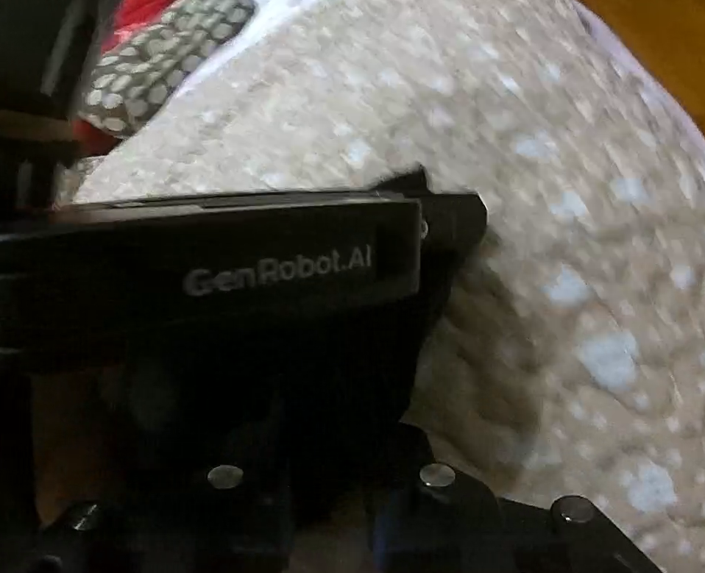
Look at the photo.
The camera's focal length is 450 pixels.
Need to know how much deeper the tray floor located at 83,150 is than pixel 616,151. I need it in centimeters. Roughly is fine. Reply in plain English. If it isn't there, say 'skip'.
skip
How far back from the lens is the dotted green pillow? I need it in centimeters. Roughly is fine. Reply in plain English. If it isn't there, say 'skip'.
Looking through the camera, the dotted green pillow is about 74 centimeters away.
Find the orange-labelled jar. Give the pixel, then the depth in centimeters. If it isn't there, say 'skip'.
skip
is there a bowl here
No
